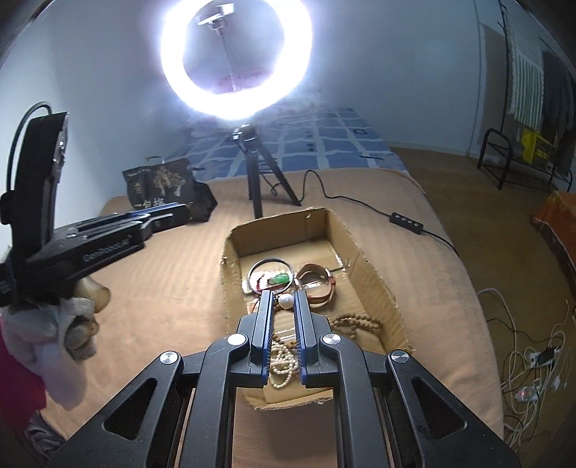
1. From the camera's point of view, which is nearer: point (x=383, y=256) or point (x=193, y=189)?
point (x=383, y=256)
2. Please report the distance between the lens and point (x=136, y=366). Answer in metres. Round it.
0.23
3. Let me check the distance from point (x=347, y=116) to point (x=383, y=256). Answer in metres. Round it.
1.05
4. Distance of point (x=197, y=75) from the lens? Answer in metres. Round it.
0.28
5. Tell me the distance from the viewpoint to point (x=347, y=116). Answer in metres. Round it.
1.07
